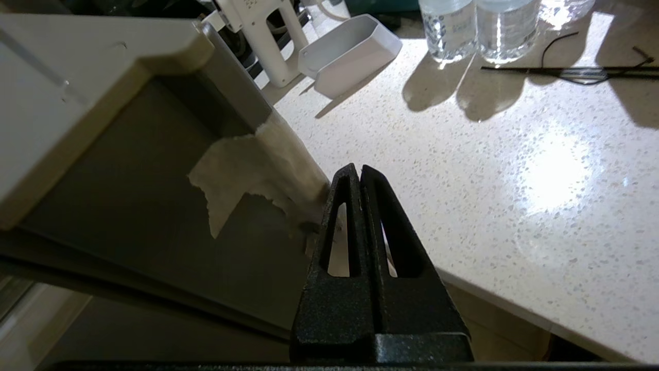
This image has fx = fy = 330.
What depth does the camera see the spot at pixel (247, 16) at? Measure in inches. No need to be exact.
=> The depth is 20 in.
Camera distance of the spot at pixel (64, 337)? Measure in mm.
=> 553 mm, roughly.
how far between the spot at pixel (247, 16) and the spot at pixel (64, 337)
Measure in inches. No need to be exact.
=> Estimated: 24 in.
